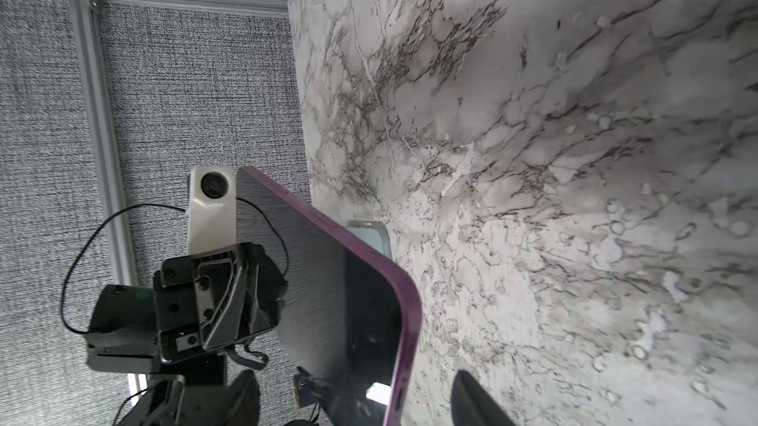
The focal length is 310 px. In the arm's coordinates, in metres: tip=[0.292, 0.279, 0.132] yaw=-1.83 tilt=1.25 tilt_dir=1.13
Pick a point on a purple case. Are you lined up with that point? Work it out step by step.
Purple case: at (391, 417)
Where the gripper would land if lowered straight down: (607, 312)
Offset right in the image ≈ 0.005 m (as if seen from straight overhead; perspective puts the point's pixel left of the landing spot)
Offset up in the image ≈ -0.009 m
Image right, in the arm's axes = (cos(yaw), sin(yaw)) = (cos(-1.83), sin(-1.83)) = (-0.256, -0.967)
Image up, in the arm's axes = (-sin(yaw), cos(yaw)) = (0.967, -0.256)
Move = offset right × image right + offset up × image up = 0.005 × (-0.256, -0.967) + (-0.009) × (0.967, -0.256) = (-0.010, -0.003) m
New position = tip + move = (0.292, 0.279) + (-0.010, -0.003) = (0.282, 0.276) m
Distance to move = √((-0.010)² + (-0.003)²) = 0.010 m
Lined up (within 0.02 m)? 0.010 < 0.02, so yes
